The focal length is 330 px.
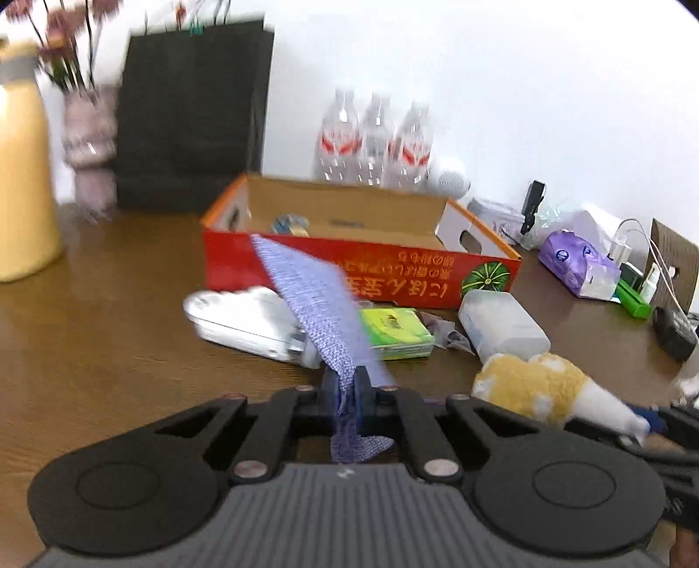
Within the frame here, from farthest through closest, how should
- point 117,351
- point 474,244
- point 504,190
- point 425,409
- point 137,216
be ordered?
point 504,190, point 137,216, point 474,244, point 117,351, point 425,409

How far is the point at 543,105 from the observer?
20.29 inches

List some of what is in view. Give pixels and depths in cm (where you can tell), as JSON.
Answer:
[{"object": "toy", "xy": [538, 384], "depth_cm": 17.3}, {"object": "purple cloth", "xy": [313, 302]}, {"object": "white pouch", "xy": [245, 317], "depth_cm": 24.7}]

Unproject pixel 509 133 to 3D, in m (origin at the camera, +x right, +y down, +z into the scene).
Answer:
(0.334, -0.331, 0.556)

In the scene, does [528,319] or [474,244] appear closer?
[528,319]

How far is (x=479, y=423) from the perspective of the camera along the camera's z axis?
3.04 inches

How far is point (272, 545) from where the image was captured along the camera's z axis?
39 millimetres

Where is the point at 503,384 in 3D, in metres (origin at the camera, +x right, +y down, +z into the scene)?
(0.095, 0.055, 0.178)

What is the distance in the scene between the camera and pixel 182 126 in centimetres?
41.7

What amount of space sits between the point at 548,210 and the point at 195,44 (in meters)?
0.664

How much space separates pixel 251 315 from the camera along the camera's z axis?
0.814 ft

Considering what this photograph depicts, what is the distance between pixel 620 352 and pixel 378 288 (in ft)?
1.162

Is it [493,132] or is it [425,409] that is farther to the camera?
[493,132]

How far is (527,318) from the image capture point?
28.1cm

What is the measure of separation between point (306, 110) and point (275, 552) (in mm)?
617

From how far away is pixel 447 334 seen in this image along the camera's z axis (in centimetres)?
29.8

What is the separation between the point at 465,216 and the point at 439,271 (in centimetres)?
17.8

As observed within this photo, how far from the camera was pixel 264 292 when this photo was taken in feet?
0.893
